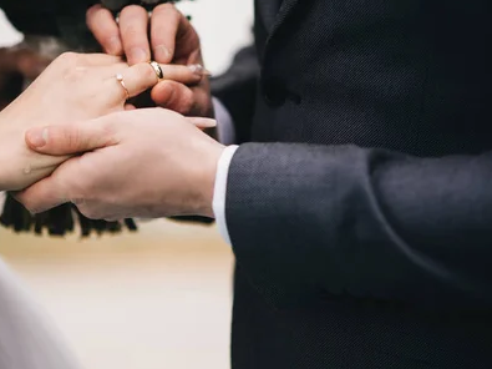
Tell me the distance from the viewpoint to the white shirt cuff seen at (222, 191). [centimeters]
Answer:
92.1
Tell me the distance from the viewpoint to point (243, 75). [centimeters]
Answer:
130.0
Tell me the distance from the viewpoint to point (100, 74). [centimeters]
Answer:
103.6
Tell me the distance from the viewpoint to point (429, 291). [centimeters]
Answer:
88.7
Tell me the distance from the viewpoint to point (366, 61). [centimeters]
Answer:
95.9
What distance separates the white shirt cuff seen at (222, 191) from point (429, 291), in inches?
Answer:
6.7
